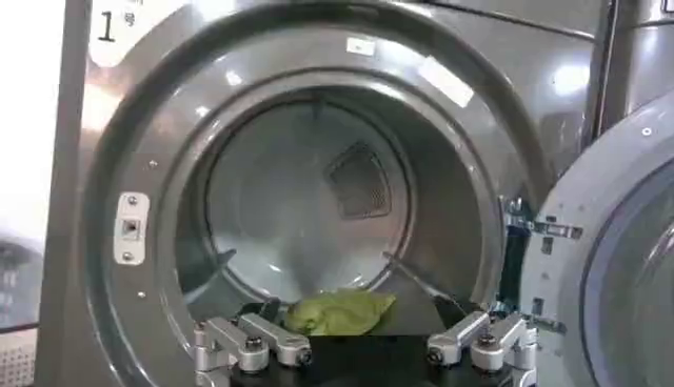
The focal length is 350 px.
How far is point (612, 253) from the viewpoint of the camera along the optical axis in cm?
17.1

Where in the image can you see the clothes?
[339, 313]

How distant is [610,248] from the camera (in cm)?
17.0
